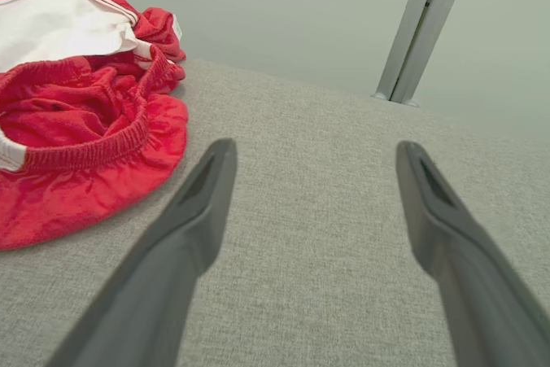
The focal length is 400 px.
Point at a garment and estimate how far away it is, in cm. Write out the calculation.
Position in the image: (44, 120)
Edge pixels: (19, 65), (60, 235)
Size in the image = √((60 − 19)² + (235 − 65)²) = 175 px
Real size ≈ 10.5 cm
Distance = focal length × real size ÷ size in the image = 400 × 10.5 ÷ 175 = 24.0 cm
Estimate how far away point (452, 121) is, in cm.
46.1
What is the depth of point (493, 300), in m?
0.063
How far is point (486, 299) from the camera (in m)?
0.064
